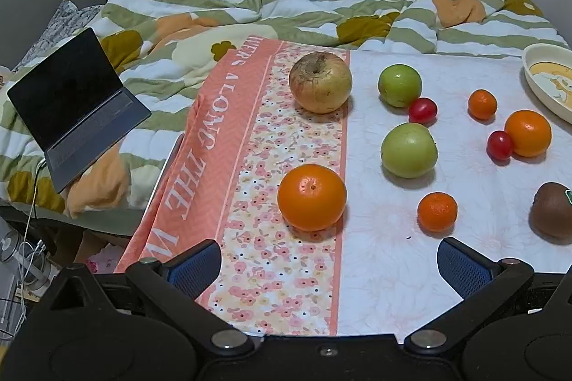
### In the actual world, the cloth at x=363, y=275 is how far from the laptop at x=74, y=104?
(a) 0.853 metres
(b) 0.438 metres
a

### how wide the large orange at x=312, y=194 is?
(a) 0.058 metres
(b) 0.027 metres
a

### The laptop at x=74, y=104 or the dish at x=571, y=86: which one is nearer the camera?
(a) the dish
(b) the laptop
a

